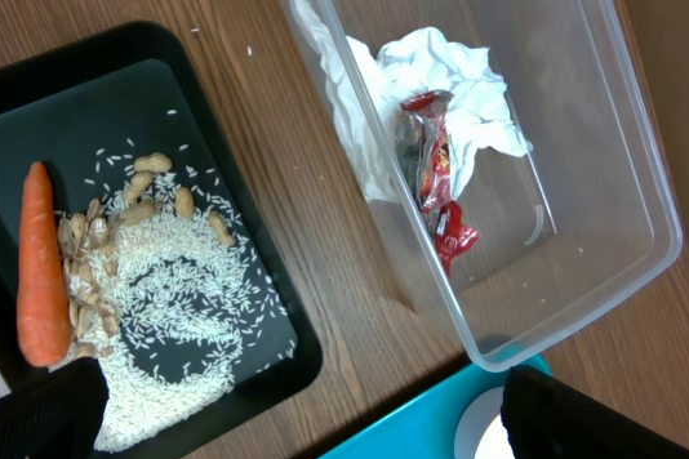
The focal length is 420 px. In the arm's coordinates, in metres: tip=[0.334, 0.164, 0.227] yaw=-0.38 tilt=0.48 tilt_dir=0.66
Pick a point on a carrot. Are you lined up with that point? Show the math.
Carrot: pixel (44, 330)
Where the gripper would land: (226, 263)
Error right in the picture ≈ -0.118 m
Error up in the picture ≈ -0.039 m
Picture right, in the arm's axes = (cos(yaw), sin(yaw)) = (cos(-0.38), sin(-0.38)) = (0.929, -0.371)
Picture up, in the arm's axes = (-sin(yaw), cos(yaw)) = (0.371, 0.929)
Move = error right × picture right + error up × picture up = -0.118 × (0.929, -0.371) + (-0.039) × (0.371, 0.929) = (-0.124, 0.008) m
Goal = tip + move = (0.334, 0.164) + (-0.124, 0.008) = (0.210, 0.172) m
Distance to move = √((-0.124)² + 0.008²) = 0.124 m
Lined up (within 0.02 m)? 0.124 ≥ 0.02, so no
